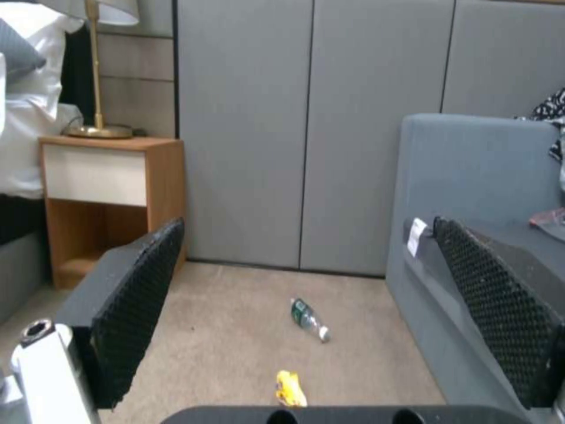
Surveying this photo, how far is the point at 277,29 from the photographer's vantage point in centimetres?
111.3

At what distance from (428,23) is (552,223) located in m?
0.690

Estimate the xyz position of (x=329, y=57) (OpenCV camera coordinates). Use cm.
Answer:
(18.5, -46.2, 112.5)

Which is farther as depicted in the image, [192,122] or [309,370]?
[192,122]

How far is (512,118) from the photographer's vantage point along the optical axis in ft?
3.753

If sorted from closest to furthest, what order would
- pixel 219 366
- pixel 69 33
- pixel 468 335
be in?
pixel 468 335 < pixel 219 366 < pixel 69 33

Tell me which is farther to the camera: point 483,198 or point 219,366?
point 483,198

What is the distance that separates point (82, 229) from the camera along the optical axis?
1105 mm

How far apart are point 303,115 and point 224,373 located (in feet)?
2.595

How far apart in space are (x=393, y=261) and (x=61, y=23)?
142.7 centimetres

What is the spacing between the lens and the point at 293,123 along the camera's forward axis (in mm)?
1186

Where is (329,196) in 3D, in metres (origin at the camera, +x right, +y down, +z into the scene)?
(0.203, -0.050, 1.243)

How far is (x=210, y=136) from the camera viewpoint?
47.79 inches

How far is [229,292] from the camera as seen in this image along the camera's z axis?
1.088 metres

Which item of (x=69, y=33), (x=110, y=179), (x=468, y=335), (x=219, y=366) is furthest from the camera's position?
(x=69, y=33)

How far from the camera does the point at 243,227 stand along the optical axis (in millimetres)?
1290

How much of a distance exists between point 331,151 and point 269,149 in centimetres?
26.2

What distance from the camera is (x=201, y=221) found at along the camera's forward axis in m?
1.295

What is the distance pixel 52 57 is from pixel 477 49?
5.175 feet

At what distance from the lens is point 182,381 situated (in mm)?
713

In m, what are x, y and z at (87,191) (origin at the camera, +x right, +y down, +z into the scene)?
(-0.649, -0.053, 0.934)

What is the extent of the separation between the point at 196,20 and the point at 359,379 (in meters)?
1.122

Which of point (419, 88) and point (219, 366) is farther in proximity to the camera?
point (419, 88)
